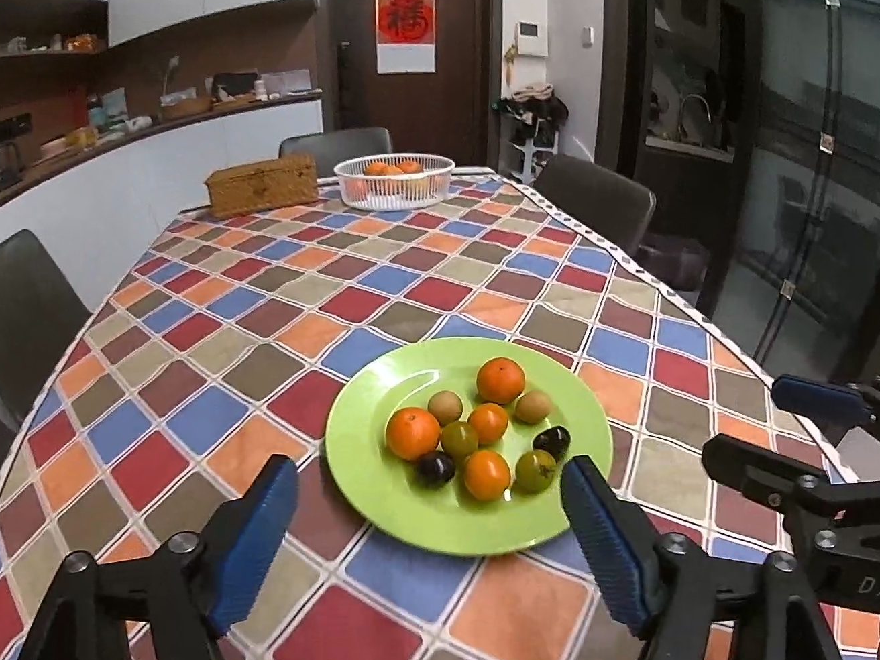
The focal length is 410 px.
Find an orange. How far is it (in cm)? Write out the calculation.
Pixel: (413, 433)
Endpoints: (388, 445), (436, 419)
Size in the image = sqrt((436 - 388)^2 + (445 - 419)^2) = 55 px
True size ≈ 3.9 cm
Depth = focal length * true size / size in the image = 410 * 3.9 / 55 = 29.1 cm
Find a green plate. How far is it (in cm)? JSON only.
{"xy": [447, 521], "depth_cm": 24.7}
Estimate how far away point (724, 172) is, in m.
1.88
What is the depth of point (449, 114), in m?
2.13
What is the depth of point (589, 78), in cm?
155.4
